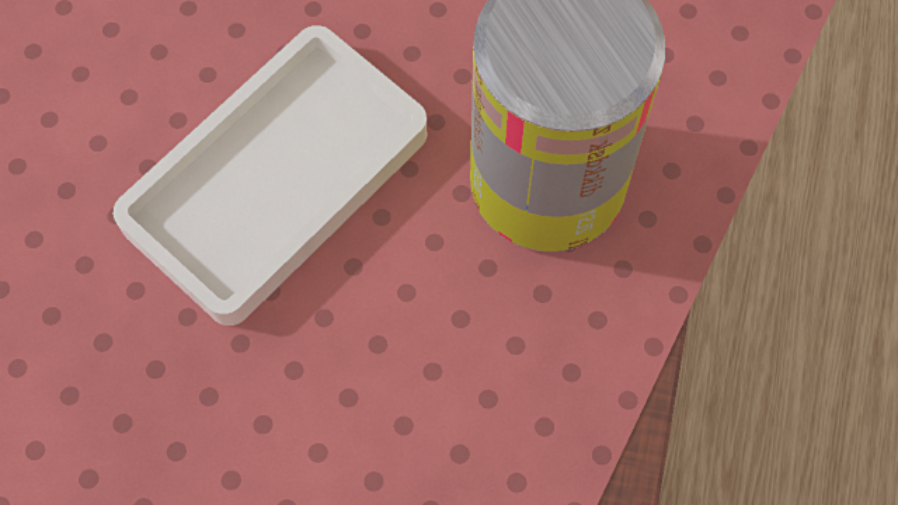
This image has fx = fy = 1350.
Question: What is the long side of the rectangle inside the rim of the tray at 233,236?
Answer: 112 millimetres

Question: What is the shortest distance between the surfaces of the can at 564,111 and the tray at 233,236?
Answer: 23 millimetres

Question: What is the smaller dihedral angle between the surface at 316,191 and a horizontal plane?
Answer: 0°

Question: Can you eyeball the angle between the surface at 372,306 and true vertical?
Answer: 90°

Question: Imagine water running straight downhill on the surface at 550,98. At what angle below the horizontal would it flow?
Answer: 0°

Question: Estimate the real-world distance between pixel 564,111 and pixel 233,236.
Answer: 173 millimetres

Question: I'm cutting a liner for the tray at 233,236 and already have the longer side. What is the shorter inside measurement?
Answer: 59 millimetres

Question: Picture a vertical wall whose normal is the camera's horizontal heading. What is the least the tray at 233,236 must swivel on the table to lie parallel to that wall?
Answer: 47°

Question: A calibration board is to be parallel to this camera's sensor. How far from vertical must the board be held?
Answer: 69°

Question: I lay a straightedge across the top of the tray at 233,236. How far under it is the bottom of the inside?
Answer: 10 millimetres

